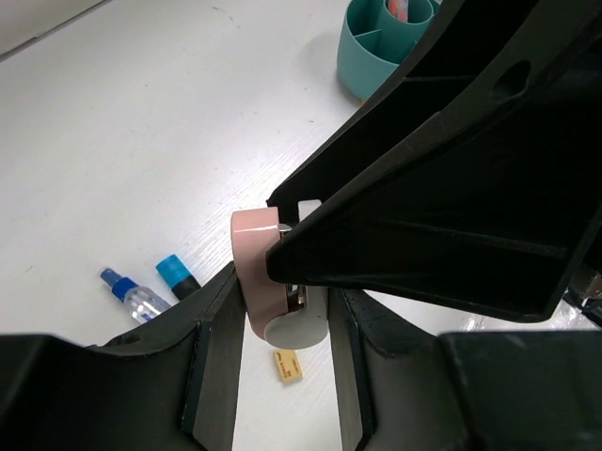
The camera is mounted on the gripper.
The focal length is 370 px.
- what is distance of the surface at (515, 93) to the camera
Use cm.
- around 7.2 centimetres
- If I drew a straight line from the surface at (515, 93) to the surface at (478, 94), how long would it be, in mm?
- around 8 millimetres
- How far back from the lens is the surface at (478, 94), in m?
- around 0.079 metres
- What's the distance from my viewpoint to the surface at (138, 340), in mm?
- around 73 millimetres
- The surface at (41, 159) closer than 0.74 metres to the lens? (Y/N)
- Y
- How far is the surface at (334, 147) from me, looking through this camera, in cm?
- around 12.3 centimetres
